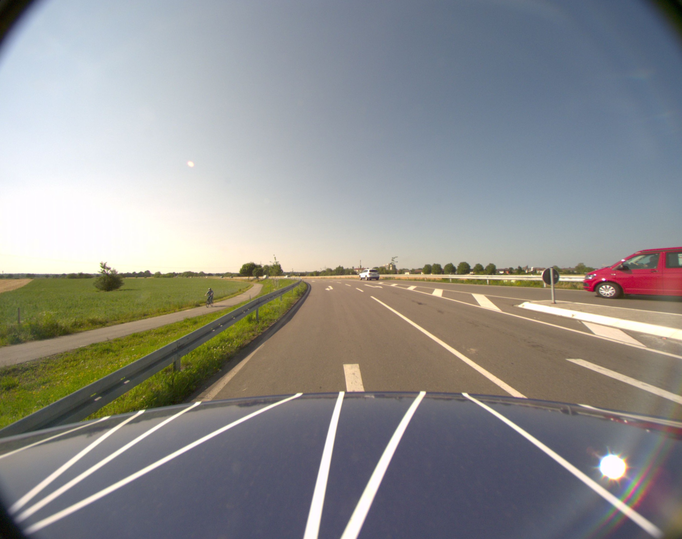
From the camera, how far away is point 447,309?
9424mm

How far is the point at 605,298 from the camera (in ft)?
35.2

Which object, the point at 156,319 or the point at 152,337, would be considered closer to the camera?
the point at 152,337

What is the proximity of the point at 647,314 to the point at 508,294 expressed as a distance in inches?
236

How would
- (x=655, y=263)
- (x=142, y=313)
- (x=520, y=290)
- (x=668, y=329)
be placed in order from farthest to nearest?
(x=142, y=313) > (x=520, y=290) > (x=655, y=263) > (x=668, y=329)

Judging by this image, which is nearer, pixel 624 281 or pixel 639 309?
pixel 639 309

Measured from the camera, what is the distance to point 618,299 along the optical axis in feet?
34.1

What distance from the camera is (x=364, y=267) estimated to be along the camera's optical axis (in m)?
59.5

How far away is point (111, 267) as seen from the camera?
54.2 meters

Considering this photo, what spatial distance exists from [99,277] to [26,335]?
60843 mm

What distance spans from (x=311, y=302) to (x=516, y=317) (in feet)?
29.2

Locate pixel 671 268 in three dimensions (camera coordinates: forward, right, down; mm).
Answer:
(8527, 11731, -135)

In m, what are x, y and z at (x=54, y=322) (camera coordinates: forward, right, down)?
(10.33, -12.43, 2.15)

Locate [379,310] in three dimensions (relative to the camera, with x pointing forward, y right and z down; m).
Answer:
(9.60, 1.48, 1.56)

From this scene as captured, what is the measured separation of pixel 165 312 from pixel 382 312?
1772 cm

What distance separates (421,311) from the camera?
365 inches

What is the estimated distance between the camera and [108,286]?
173 ft

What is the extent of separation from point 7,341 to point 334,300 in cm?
1258

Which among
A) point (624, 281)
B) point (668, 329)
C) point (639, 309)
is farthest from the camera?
point (624, 281)

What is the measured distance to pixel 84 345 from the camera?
8.67 m

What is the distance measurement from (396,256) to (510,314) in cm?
3703

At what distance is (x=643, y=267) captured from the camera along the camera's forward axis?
8920mm
